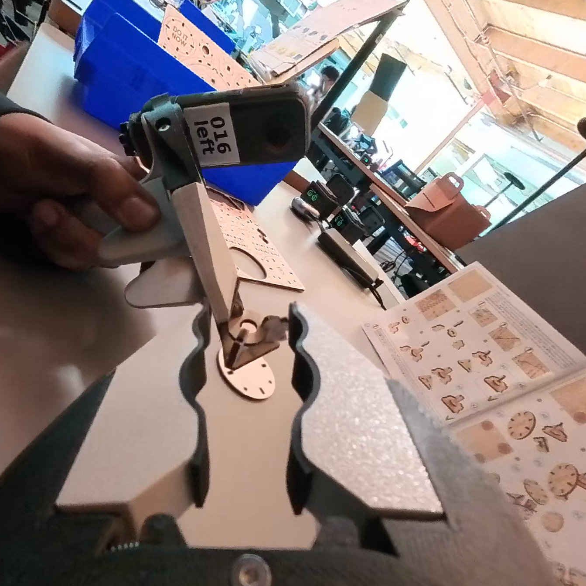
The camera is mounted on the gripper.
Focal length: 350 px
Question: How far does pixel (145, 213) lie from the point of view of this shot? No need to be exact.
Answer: about 16 centimeters

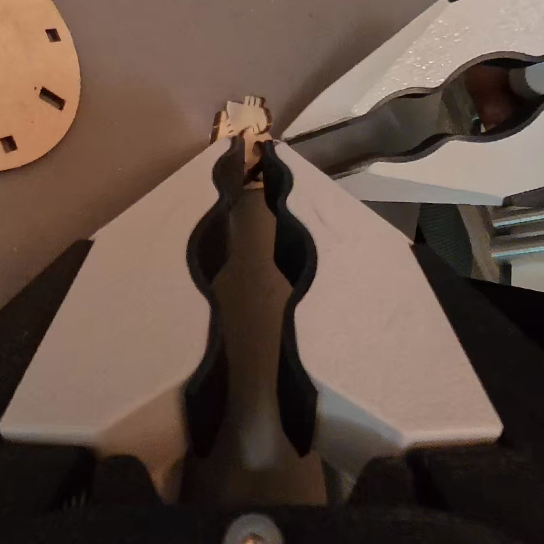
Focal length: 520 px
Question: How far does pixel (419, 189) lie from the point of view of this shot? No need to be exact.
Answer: about 16 centimeters

